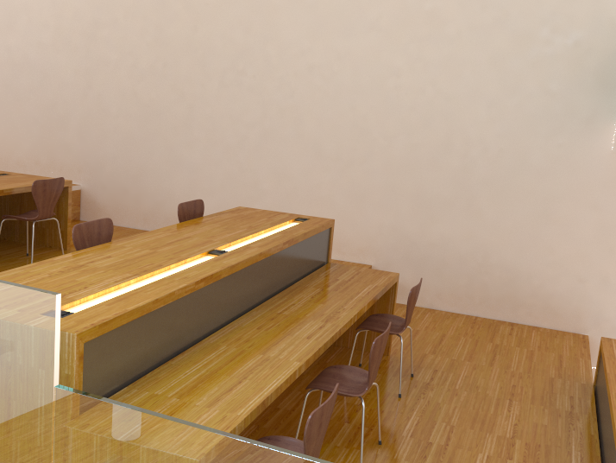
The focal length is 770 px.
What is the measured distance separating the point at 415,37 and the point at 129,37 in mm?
2815

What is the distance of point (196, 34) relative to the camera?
726 cm

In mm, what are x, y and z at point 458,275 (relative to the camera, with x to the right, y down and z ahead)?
(1328, 393, 6801)

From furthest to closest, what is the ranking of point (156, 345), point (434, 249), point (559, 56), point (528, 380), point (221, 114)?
point (221, 114)
point (434, 249)
point (559, 56)
point (528, 380)
point (156, 345)

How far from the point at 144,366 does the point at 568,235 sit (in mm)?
4410

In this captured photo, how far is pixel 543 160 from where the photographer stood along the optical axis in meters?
6.44

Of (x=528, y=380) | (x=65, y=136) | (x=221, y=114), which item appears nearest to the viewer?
(x=528, y=380)

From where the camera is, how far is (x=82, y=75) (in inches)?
304

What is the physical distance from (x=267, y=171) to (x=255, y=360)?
3981 mm

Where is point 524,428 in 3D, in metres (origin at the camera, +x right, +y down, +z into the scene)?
(1.26, 1.14, 4.46)

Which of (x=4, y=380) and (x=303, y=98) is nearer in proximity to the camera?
(x=4, y=380)

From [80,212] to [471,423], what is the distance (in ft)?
16.4

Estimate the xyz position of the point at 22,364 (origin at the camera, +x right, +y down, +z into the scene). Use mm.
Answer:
(-976, 452, 2573)

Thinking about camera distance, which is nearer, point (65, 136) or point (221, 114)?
point (221, 114)

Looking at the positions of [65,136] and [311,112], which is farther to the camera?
[65,136]

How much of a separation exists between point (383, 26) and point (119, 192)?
312 centimetres

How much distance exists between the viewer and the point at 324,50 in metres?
6.90

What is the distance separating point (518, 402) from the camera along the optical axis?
485 centimetres

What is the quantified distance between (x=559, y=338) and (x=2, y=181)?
15.4 feet

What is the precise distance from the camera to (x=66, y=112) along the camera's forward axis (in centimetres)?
784

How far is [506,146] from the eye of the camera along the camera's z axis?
257 inches

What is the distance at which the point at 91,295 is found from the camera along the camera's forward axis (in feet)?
10.2

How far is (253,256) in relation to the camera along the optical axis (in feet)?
13.5
